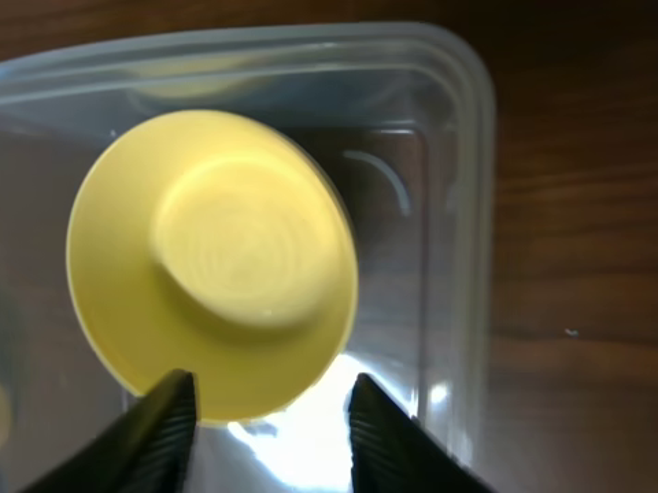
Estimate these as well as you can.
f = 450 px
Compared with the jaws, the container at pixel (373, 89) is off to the right.
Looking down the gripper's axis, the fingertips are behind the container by 0.127m.
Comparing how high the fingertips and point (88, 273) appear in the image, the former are lower.
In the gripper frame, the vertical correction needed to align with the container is 0.053m up.
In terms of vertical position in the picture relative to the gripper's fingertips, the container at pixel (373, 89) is further up.
